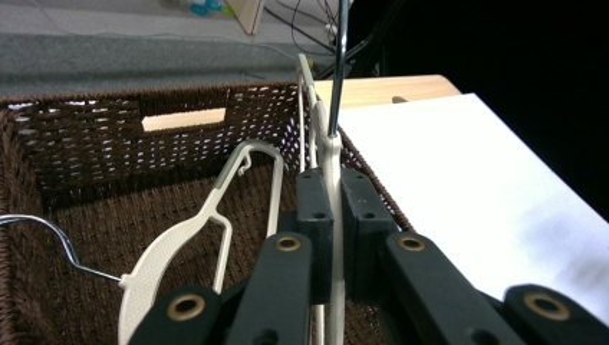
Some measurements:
Query: I need to know which is nearer the camera, the basket wall located at <86, 135> or the point at <408, 69>.
Result: the basket wall located at <86, 135>
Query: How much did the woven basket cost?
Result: I can't tell its price from the photo.
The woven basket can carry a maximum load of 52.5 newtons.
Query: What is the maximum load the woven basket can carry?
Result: 52.5 newtons
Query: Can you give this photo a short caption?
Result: Gripper holding a hanger over a woven basket
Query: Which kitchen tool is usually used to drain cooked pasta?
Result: A colander
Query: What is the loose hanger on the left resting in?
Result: A dark brown woven basket
